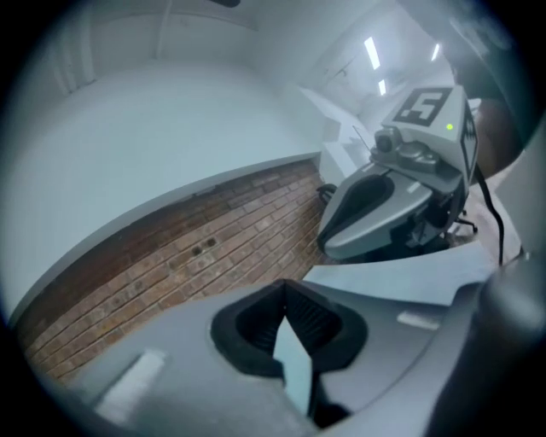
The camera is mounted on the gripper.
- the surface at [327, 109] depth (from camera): 101 centimetres
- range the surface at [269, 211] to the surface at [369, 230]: 68 centimetres
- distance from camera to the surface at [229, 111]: 64 centimetres
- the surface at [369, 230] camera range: 9 centimetres
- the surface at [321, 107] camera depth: 92 centimetres
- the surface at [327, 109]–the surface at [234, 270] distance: 154 centimetres
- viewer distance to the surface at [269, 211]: 75 centimetres
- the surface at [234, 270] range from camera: 55 centimetres
